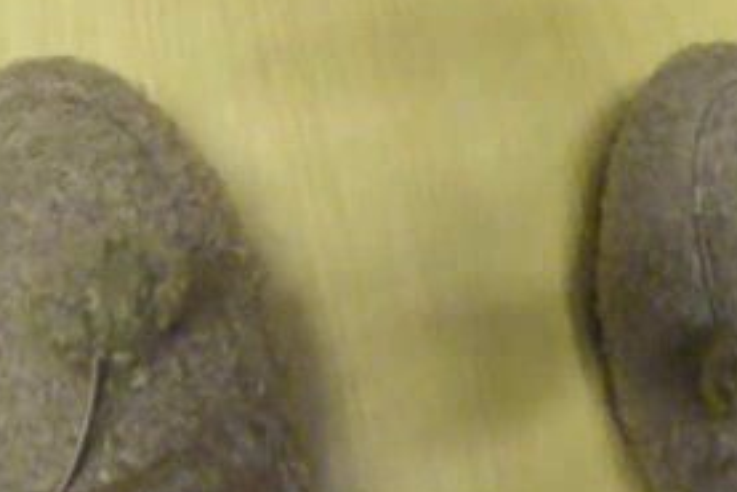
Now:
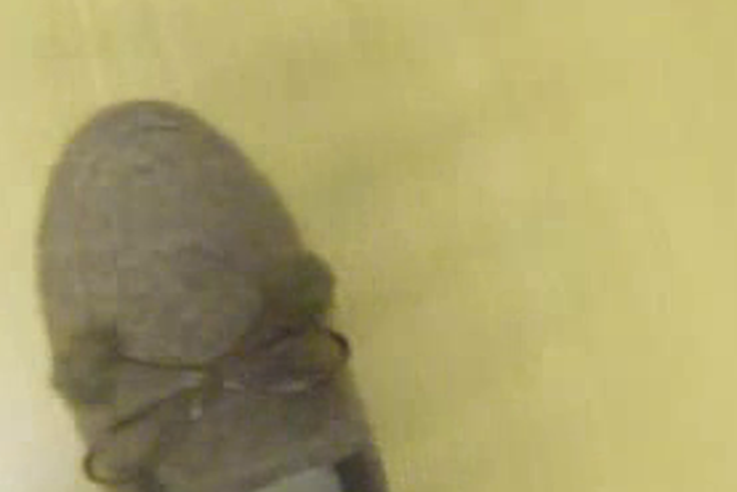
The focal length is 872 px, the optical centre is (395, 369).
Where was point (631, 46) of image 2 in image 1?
out of view
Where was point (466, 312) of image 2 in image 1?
out of view
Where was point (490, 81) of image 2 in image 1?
out of view
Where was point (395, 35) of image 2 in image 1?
out of view
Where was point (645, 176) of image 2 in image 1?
out of view
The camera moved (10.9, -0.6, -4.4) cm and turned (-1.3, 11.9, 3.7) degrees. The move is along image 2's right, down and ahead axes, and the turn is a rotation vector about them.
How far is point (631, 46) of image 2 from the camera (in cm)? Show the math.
In image 1: out of view, so can't triangulate
Estimated depth: about 39.4 cm
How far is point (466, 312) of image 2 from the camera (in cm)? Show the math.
In image 1: out of view, so can't triangulate
Estimated depth: about 33.4 cm
